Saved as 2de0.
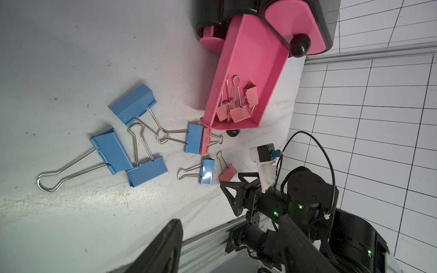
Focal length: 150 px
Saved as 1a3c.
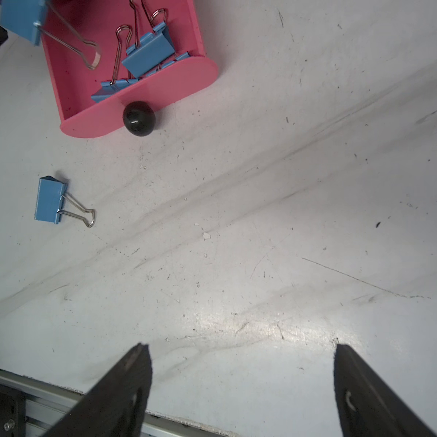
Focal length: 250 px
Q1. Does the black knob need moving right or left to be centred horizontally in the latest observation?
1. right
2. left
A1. 1. right

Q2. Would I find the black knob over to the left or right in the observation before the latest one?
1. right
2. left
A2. 1. right

